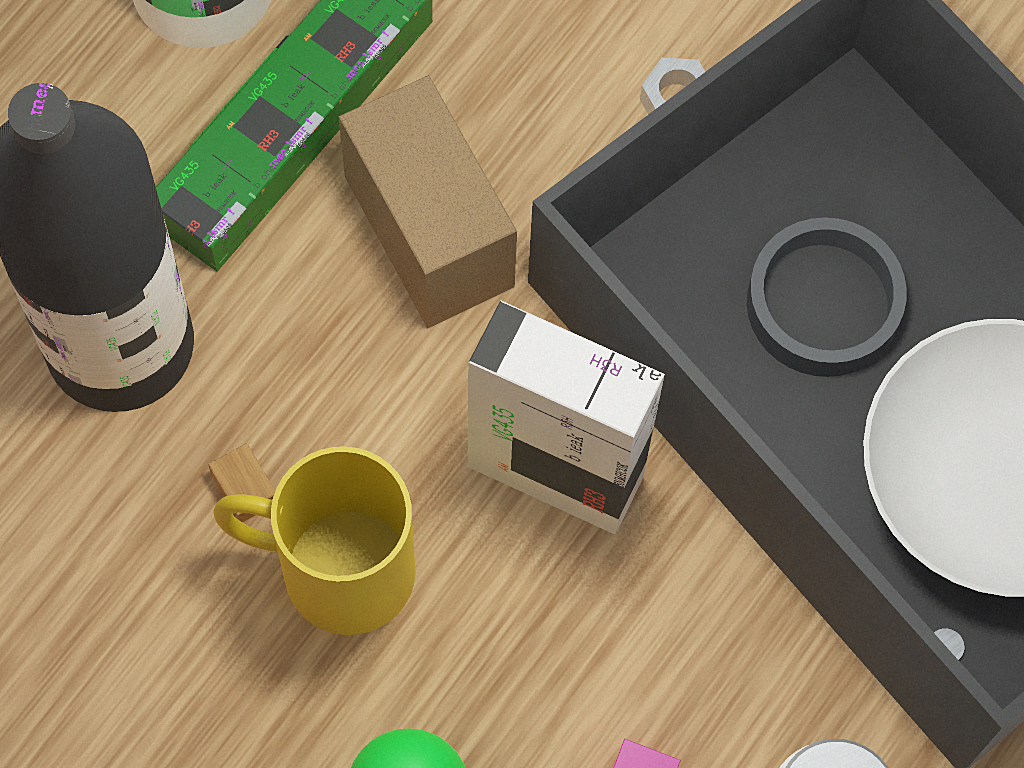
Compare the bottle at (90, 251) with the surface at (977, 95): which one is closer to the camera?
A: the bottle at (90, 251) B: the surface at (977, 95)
A: the bottle at (90, 251)
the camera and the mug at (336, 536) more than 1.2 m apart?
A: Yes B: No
A: Yes
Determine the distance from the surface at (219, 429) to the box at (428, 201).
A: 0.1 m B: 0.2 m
B: 0.2 m
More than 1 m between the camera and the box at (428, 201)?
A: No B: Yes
B: Yes
